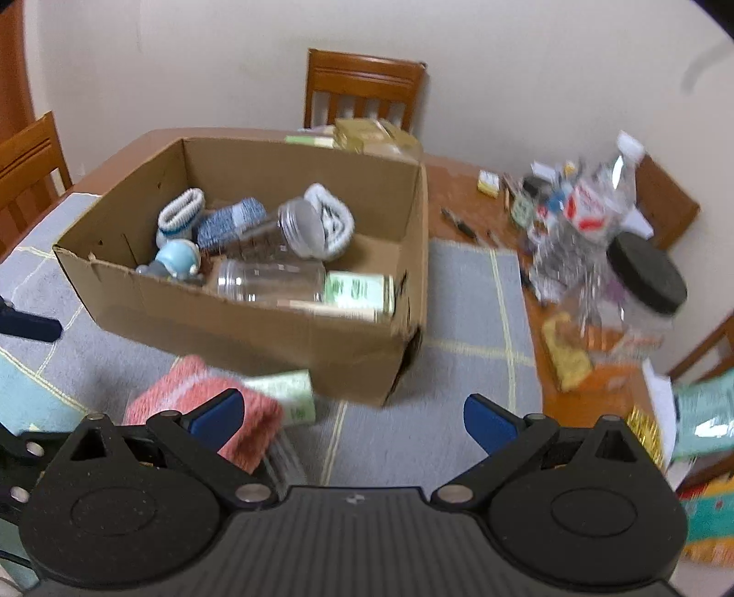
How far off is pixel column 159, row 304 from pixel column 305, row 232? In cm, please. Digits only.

14.1

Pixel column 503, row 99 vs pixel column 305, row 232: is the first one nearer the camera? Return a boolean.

False

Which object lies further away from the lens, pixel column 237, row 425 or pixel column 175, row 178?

pixel column 175, row 178

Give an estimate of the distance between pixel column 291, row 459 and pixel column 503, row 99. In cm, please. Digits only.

123.7

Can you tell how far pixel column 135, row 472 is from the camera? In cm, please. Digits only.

5.4

